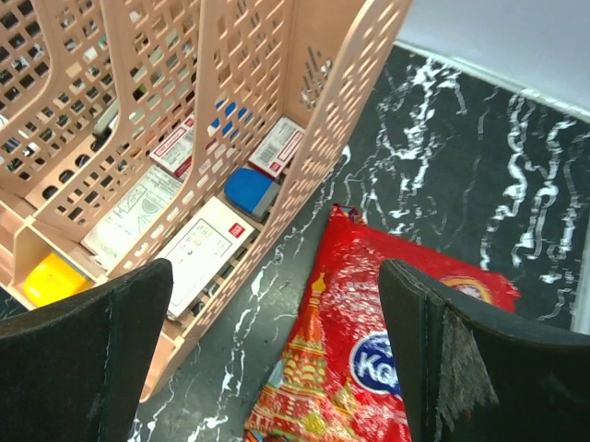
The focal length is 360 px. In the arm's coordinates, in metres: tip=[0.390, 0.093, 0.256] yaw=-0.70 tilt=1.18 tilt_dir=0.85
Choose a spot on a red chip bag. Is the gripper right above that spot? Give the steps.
Red chip bag: pixel (330, 390)
Spot straight below the gripper: (269, 309)
Gap right in the picture: about 0.056 m
Gap up in the picture: about -0.076 m
Picture right, in the arm's axes = (cos(yaw), sin(yaw)) = (cos(-0.70), sin(-0.70)) = (0.765, -0.644)
Picture up, in the arm's axes = (-sin(yaw), cos(yaw)) = (0.644, 0.765)
Move = gap right * picture right + gap up * picture up = 0.056 * (0.765, -0.644) + (-0.076) * (0.644, 0.765) = (-0.006, -0.094) m
Goal = tip + move = (0.390, 0.093) + (-0.006, -0.094) = (0.384, -0.001) m
Length of the move = sqrt((-0.006)^2 + (-0.094)^2) = 0.094 m
Lined up (within 0.02 m)? 0.094 >= 0.02, so no
